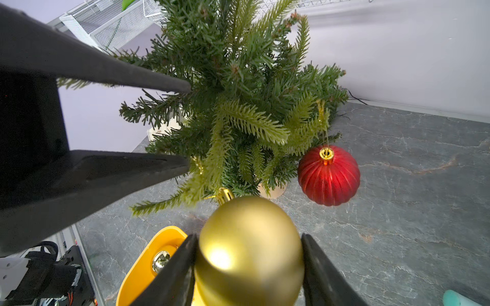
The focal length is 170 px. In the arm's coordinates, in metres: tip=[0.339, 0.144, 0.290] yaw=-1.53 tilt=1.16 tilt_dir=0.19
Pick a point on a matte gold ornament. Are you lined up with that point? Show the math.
Matte gold ornament: at (248, 254)
Going straight down, the gripper lands at: (247, 246)
Error right in the picture ≈ 0.009 m
Error up in the picture ≈ -0.007 m
Picture right, in the arm's axes = (cos(yaw), sin(yaw)) = (cos(-1.53), sin(-1.53)) = (0.041, -0.999)
Picture up, in the arm's axes = (-sin(yaw), cos(yaw)) = (0.999, 0.041)
Move = error right × picture right + error up × picture up = 0.009 × (0.041, -0.999) + (-0.007) × (0.999, 0.041) = (-0.007, -0.009) m
New position = tip + move = (0.339, 0.144) + (-0.007, -0.009) = (0.332, 0.135) m
Length of the move = √((-0.007)² + (-0.009)²) = 0.011 m
Lined up (within 0.02 m)? 0.011 < 0.02, so yes
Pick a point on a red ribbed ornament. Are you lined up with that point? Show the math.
Red ribbed ornament: at (329, 176)
Going straight down, the gripper lands at: (247, 246)
Error right in the picture ≈ 0.059 m
Error up in the picture ≈ 0.057 m
Picture right, in the arm's axes = (cos(yaw), sin(yaw)) = (cos(-1.53), sin(-1.53)) = (0.041, -0.999)
Picture up, in the arm's axes = (-sin(yaw), cos(yaw)) = (0.999, 0.041)
Move = error right × picture right + error up × picture up = 0.059 × (0.041, -0.999) + 0.057 × (0.999, 0.041) = (0.059, -0.057) m
New position = tip + move = (0.339, 0.144) + (0.059, -0.057) = (0.398, 0.087) m
Length of the move = √(0.059² + (-0.057)²) = 0.082 m
Lined up (within 0.02 m)? 0.082 ≥ 0.02, so no
